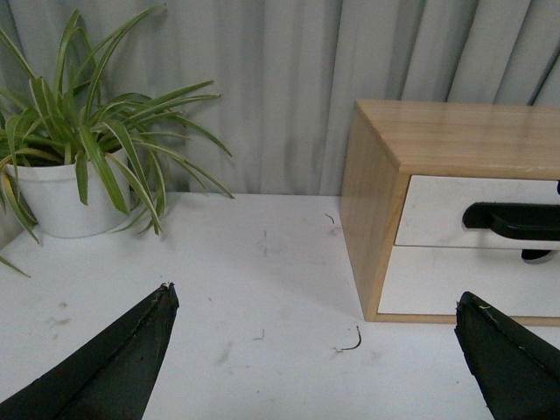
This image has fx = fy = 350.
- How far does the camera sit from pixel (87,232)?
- 21 in
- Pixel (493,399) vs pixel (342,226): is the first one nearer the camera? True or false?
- true
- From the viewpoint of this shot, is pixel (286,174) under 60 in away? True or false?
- true
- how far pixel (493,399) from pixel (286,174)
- 24 in
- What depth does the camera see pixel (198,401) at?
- 13 in
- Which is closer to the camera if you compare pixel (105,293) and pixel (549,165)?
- pixel (549,165)
